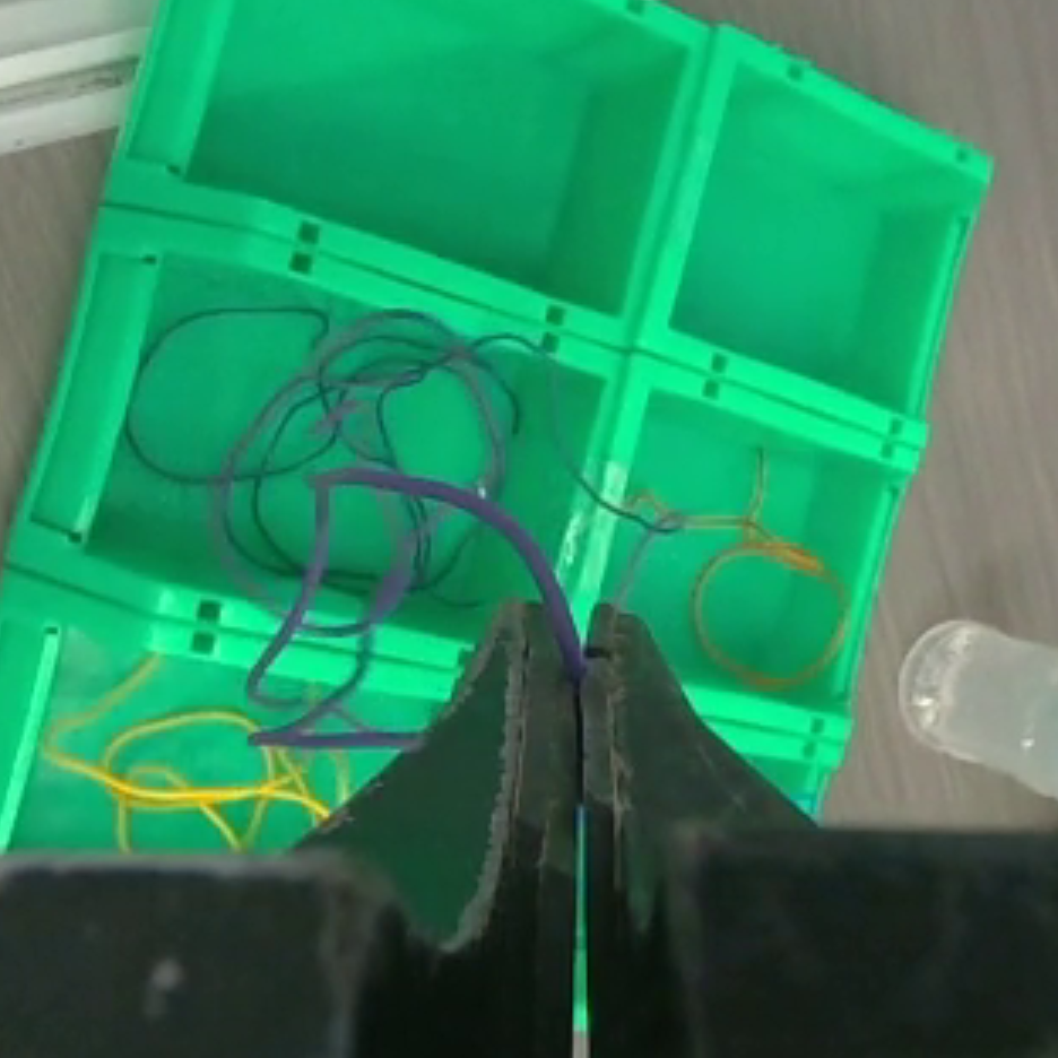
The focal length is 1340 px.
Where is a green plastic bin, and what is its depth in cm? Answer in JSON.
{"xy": [378, 69], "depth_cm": 49.5}
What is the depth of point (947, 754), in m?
0.659
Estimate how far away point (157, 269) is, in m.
0.425
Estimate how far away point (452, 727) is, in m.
0.106
